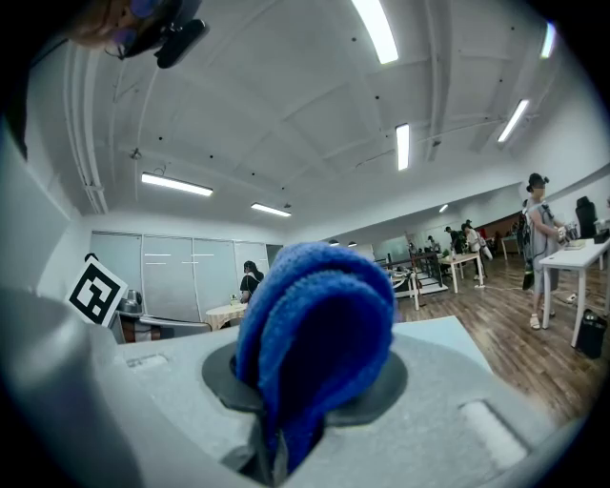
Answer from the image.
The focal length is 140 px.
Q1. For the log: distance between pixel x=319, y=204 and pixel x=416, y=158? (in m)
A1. 3.18 m

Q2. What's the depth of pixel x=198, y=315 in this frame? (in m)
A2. 2.37 m

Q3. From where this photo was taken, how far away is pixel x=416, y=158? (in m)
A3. 2.92 m

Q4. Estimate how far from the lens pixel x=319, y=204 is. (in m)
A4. 4.64 m

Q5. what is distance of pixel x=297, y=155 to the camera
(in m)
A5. 2.83 m

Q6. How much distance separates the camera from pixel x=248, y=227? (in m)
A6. 4.02 m

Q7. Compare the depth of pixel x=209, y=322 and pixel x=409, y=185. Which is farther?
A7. Pixel x=409, y=185

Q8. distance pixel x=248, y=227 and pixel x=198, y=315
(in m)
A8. 2.63 m

